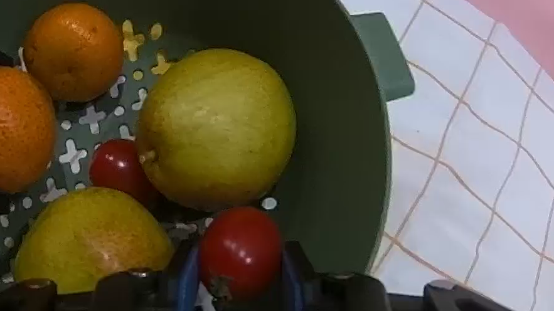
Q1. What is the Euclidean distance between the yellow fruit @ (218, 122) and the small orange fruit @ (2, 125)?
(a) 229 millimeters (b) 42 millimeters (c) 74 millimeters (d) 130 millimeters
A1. (c) 74 millimeters

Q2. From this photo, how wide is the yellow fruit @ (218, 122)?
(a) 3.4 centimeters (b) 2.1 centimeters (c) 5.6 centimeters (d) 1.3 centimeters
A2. (c) 5.6 centimeters

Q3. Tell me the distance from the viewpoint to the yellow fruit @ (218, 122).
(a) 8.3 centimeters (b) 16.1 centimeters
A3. (b) 16.1 centimeters

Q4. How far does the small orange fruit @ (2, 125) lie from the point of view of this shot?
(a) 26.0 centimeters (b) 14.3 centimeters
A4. (b) 14.3 centimeters

